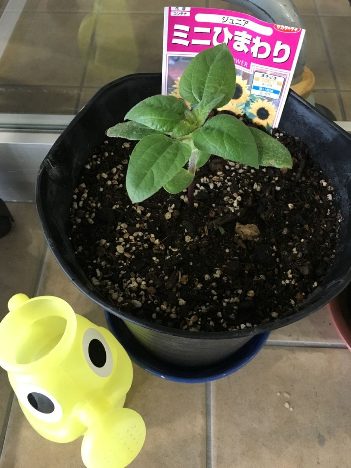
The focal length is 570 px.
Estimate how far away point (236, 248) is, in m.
0.513
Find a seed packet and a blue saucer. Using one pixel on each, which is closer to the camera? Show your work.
Seed packet: at (247, 50), depth: about 47.7 cm
Blue saucer: at (184, 370), depth: about 57.6 cm
Compare the depths: 47.7 < 57.6
Closer to the camera: seed packet
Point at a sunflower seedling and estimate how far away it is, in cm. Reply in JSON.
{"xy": [192, 130], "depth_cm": 42.4}
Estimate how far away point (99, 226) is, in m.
0.514
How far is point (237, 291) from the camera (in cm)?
49.7
